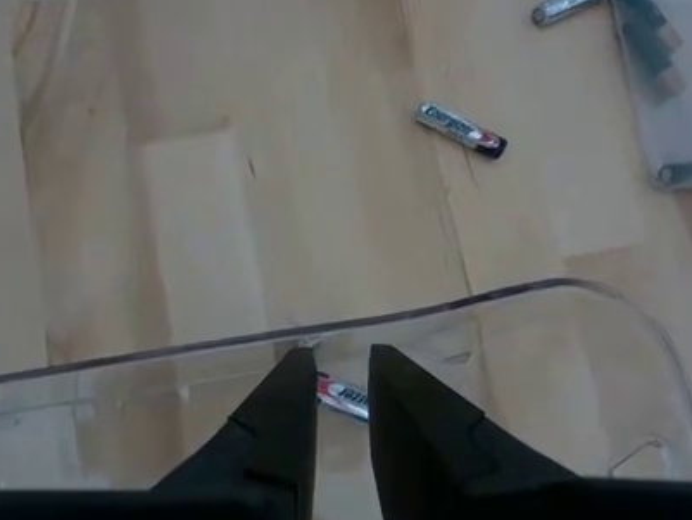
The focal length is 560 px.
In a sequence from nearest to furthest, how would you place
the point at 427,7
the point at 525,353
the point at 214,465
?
the point at 214,465
the point at 525,353
the point at 427,7

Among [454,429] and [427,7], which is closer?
[454,429]

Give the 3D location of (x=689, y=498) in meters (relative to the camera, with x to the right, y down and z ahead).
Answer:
(0.021, 0.015, 0.037)

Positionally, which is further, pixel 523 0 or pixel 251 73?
pixel 523 0

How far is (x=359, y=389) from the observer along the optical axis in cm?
24.0

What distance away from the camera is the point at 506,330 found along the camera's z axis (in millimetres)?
259

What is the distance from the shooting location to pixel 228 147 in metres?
0.251

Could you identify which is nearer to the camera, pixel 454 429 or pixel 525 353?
pixel 454 429

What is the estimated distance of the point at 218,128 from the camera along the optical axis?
25.1 centimetres

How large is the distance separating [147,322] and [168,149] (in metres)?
0.078

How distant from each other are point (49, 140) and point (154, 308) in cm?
8.9

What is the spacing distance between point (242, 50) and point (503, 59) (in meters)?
0.128

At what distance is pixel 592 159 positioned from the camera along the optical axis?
0.940ft

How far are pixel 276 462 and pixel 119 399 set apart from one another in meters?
0.182

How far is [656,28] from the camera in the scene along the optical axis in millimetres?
301

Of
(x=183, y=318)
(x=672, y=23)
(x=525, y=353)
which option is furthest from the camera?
(x=672, y=23)

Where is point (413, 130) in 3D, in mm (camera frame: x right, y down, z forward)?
(31, -61, 271)

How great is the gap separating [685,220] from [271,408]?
27.6cm

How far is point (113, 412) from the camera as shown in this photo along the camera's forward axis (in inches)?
8.56

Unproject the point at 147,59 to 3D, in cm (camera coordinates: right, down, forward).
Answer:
(-9.2, -9.3, 25.1)

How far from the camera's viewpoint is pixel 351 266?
0.822 ft

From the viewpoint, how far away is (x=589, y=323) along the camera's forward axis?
0.268 metres

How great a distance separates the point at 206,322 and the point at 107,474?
7.2cm
